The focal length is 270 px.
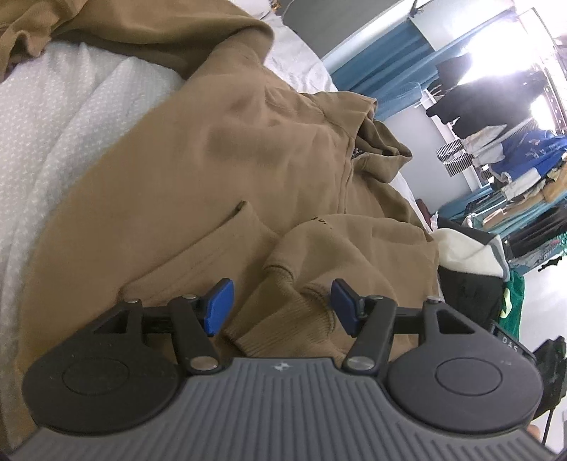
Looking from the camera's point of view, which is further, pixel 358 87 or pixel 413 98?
pixel 358 87

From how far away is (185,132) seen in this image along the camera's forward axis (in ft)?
0.57

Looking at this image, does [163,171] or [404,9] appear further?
[404,9]

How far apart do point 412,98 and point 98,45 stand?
179.5cm

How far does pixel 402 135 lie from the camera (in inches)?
87.71

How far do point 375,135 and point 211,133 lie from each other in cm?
52.6

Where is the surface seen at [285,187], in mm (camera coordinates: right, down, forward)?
(-2, -40, 296)

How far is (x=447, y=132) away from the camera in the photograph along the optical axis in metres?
2.03

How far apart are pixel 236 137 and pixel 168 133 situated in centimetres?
8.6

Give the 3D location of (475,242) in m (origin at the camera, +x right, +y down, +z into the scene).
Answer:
(0.567, 0.057, 0.653)

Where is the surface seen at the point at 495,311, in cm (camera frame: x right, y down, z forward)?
(64.0, 27.0, 59.6)

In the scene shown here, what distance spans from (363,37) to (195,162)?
69.78 inches

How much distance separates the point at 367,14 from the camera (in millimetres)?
1113

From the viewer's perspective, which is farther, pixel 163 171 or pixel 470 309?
pixel 470 309

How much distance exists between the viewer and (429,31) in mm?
1558

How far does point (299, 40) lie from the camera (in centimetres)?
75.2

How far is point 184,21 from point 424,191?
105.82 inches

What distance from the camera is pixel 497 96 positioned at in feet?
3.39

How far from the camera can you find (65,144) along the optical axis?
0.13 meters

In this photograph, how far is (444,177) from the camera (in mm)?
2284

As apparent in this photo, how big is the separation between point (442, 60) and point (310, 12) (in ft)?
4.04

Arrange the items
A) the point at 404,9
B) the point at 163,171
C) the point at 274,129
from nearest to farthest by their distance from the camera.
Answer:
the point at 163,171 → the point at 274,129 → the point at 404,9

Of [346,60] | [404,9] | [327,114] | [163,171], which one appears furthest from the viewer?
[346,60]
